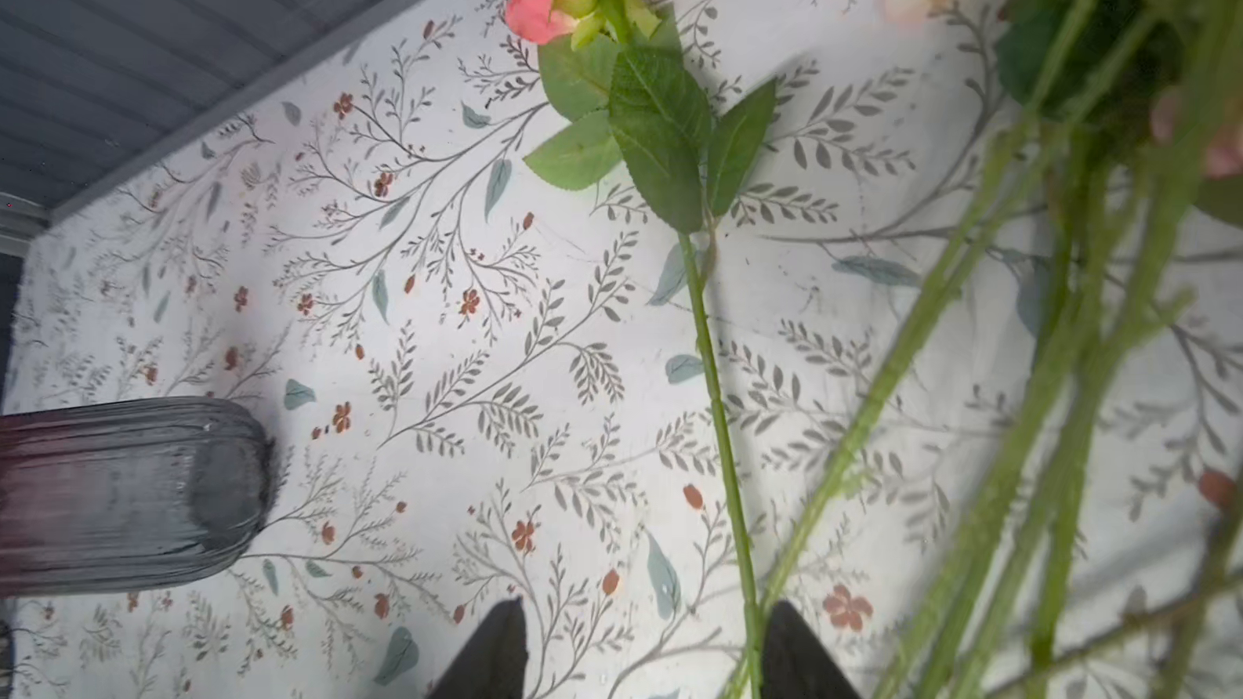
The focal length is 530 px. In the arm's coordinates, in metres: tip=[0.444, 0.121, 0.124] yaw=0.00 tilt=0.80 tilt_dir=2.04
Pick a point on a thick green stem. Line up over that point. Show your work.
Thick green stem: at (690, 252)
Where the gripper would land: (778, 549)
Error right in the image ~ -0.028 m
Error up in the image ~ 0.106 m
Image right, in the arm's axes = (cos(yaw), sin(yaw)) = (cos(0.00), sin(0.00)) = (1.000, 0.000)
Image up, in the arm's axes = (-sin(yaw), cos(yaw)) = (0.000, 1.000)
Move = error right * image right + error up * image up = -0.028 * (1.000, 0.000) + 0.106 * (0.000, 1.000) = (-0.028, 0.106) m
Target = tip + move = (0.444, 0.121) + (-0.028, 0.106) = (0.416, 0.227) m
Length of the move = sqrt((-0.028)**2 + 0.106**2) = 0.110 m
Lined up before moving (within 0.02 m)? 0.110 >= 0.02, so no
